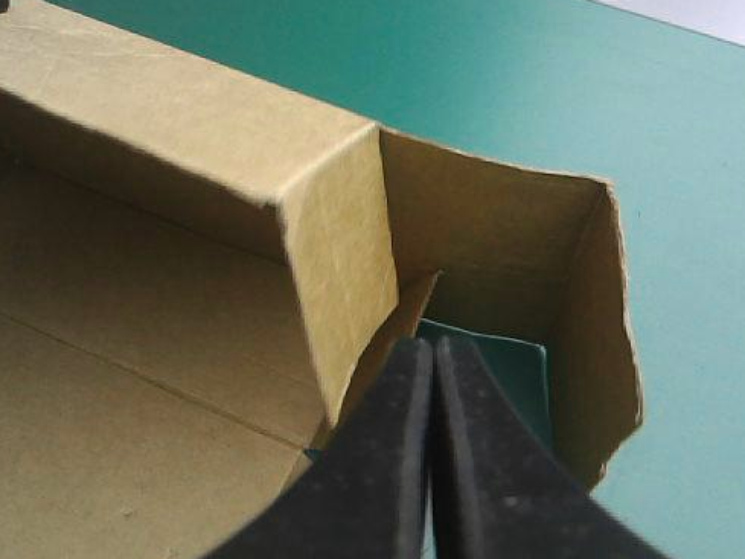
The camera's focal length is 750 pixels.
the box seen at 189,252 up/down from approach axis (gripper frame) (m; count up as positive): -0.13
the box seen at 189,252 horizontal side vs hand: left
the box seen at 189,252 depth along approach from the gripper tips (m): 0.33
